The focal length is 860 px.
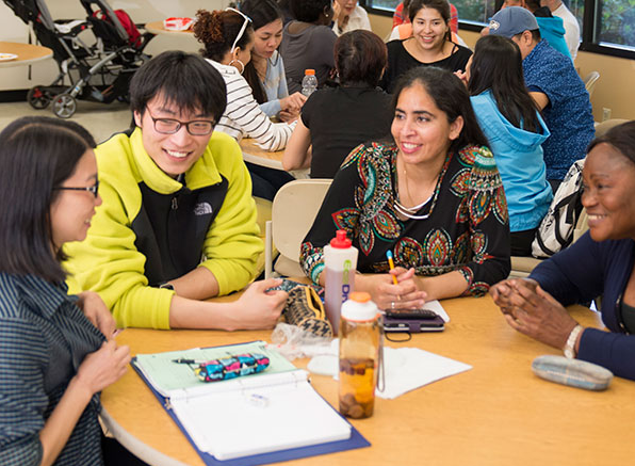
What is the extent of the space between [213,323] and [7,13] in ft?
25.0

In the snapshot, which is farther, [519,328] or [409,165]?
[409,165]

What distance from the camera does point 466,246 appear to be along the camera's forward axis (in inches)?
91.8

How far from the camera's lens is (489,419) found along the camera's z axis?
5.06ft

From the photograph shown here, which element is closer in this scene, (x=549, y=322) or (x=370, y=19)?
(x=549, y=322)

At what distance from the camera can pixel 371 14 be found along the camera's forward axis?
10158 mm

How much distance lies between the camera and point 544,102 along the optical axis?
4.19 m

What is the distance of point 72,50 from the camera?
319 inches

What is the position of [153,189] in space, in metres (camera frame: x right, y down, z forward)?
(-0.40, -0.11, 2.10)

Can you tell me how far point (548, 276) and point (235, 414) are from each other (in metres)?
0.91

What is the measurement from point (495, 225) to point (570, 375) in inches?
26.8

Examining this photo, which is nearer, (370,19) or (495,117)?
(495,117)

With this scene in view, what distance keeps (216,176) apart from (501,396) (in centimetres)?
96

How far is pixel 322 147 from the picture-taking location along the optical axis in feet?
11.6

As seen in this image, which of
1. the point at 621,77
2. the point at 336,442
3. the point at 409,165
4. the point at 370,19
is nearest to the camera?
the point at 336,442

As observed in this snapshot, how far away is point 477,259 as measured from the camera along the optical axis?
227cm

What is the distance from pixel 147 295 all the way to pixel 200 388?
1.29 ft

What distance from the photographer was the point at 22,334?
1.44 meters

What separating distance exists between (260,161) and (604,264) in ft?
6.70

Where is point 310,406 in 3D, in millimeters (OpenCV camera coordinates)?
(-13, 314, 1557)

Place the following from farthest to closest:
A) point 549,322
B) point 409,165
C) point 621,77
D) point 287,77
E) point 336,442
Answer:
point 621,77 → point 287,77 → point 409,165 → point 549,322 → point 336,442

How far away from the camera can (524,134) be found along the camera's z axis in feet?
11.1

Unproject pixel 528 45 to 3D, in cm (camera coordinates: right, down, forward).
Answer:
(114, -101, 463)
